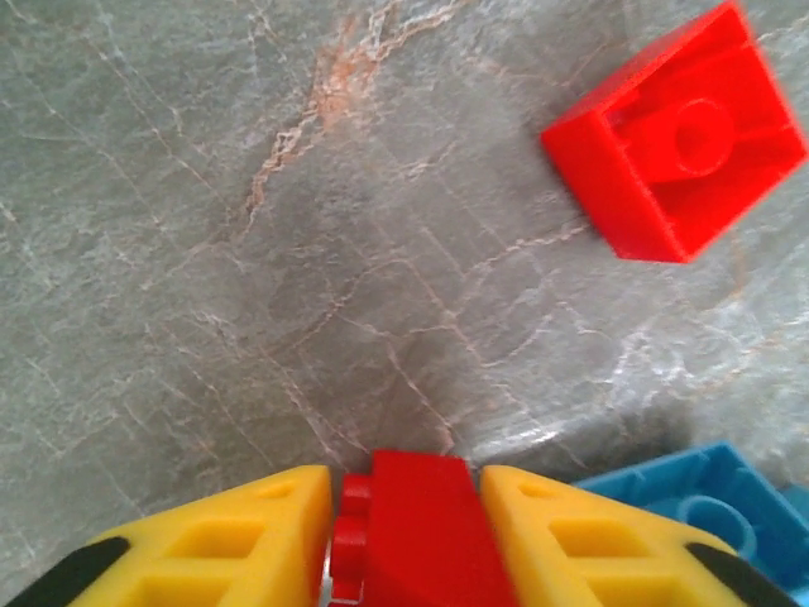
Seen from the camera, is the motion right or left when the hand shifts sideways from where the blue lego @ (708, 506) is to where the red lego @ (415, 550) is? Left.
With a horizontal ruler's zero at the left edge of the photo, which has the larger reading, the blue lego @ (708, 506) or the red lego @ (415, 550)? The blue lego.
